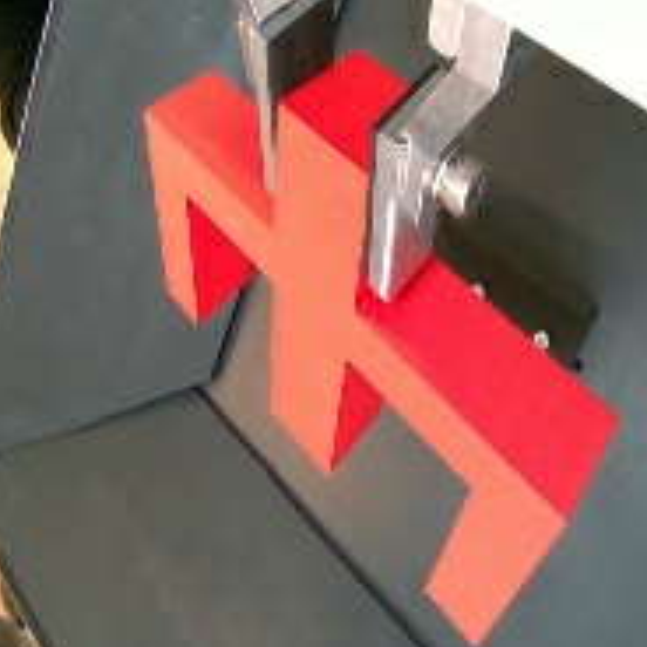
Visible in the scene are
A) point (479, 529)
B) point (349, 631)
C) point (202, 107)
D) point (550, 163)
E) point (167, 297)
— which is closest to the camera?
point (479, 529)

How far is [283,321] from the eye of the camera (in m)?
0.166

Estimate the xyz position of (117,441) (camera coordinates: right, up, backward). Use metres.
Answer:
(-0.196, -0.084, -0.518)

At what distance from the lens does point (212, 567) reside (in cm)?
45.8

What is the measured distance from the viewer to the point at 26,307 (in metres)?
0.489

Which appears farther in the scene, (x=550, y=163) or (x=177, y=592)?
(x=177, y=592)

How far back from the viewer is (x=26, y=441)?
20.61 inches

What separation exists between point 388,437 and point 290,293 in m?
0.303

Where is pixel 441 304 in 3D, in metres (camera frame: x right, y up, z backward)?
(0.030, 0.004, -0.141)

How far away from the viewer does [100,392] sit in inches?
20.37

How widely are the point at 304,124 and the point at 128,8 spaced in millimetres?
375

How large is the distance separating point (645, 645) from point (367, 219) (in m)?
0.349

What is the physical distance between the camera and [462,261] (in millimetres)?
408

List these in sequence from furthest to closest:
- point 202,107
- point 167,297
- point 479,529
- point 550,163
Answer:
1. point 167,297
2. point 550,163
3. point 202,107
4. point 479,529

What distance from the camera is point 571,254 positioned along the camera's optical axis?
37.6 centimetres

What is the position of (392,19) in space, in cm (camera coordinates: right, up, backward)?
(5.5, 18.3, -44.1)

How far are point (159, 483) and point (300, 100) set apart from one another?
0.420 meters

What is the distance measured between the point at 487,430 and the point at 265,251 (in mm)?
72

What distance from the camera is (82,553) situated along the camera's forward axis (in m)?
0.467

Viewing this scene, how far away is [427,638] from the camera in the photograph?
42.7cm

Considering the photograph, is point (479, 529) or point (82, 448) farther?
point (82, 448)

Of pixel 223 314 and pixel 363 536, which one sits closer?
pixel 363 536

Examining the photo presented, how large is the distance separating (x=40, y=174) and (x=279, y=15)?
0.407m
